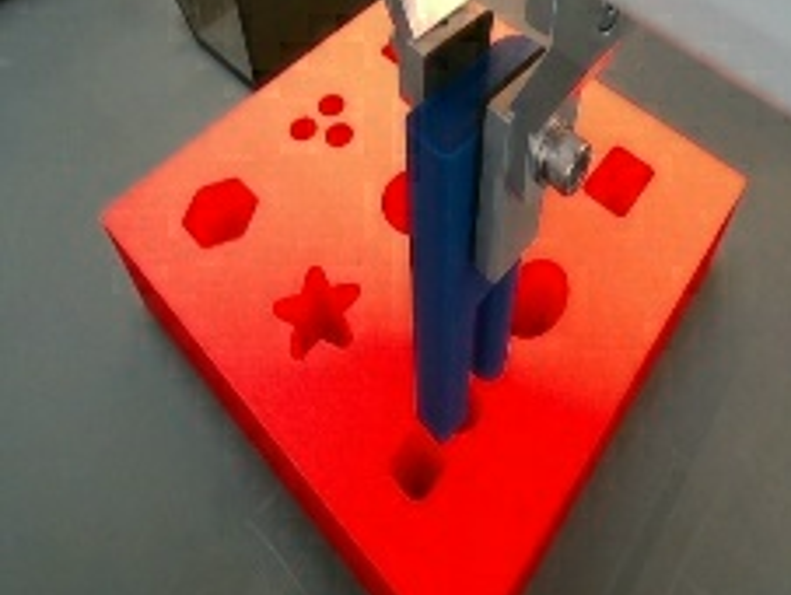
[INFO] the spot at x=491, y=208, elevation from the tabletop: 15.0 cm
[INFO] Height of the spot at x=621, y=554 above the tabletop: 0.0 cm
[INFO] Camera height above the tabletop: 23.8 cm
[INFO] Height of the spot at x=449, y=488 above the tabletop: 4.9 cm
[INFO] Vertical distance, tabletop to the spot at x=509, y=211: 14.8 cm
